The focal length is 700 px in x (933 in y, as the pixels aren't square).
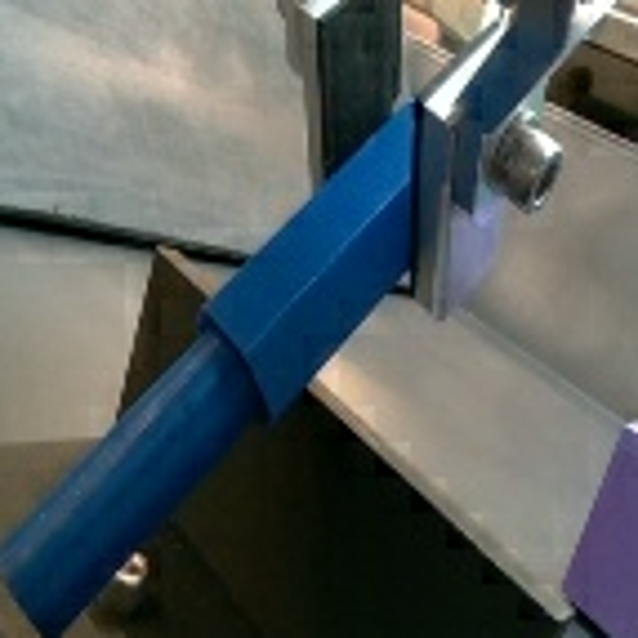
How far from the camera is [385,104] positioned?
5.97 inches

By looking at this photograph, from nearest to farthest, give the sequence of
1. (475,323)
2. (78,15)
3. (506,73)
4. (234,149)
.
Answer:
(506,73), (78,15), (234,149), (475,323)

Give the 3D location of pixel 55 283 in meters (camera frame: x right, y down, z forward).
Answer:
(-0.103, -0.010, 0.280)

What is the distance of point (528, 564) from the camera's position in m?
0.252

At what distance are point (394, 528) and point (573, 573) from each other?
0.130m

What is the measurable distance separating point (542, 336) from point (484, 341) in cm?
5.1

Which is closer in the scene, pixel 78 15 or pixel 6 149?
pixel 6 149

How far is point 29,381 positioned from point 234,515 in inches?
3.55

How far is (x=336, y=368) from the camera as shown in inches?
13.39

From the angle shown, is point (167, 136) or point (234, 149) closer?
point (167, 136)

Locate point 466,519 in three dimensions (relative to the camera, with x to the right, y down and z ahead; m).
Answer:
(0.027, 0.028, 0.125)

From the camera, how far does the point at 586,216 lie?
54.0cm

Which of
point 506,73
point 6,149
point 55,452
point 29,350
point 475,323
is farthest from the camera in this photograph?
point 475,323

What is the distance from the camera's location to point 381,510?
13.1 cm

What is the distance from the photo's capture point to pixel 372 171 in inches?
5.26

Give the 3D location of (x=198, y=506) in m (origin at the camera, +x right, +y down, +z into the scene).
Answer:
(-0.028, 0.033, 0.164)

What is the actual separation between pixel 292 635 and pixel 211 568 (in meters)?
0.026

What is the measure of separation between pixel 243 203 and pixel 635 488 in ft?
0.872

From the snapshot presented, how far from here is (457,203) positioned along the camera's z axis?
0.124m

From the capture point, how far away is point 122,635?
0.134 meters

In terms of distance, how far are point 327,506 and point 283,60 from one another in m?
0.390

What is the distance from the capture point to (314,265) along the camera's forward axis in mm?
127

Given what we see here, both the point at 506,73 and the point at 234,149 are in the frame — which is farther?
the point at 234,149
